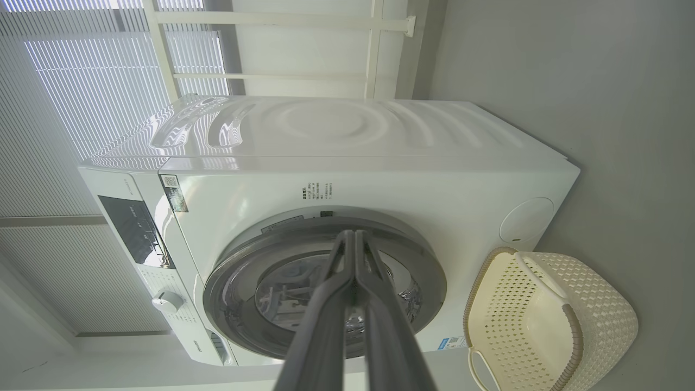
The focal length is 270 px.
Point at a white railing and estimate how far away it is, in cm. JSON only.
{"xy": [375, 23], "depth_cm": 106.8}
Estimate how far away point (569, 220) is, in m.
0.492
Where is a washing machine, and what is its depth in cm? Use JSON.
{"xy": [232, 185], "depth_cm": 40.9}
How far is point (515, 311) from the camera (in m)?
0.565
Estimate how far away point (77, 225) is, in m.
1.535
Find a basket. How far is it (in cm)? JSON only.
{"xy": [551, 321], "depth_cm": 53.4}
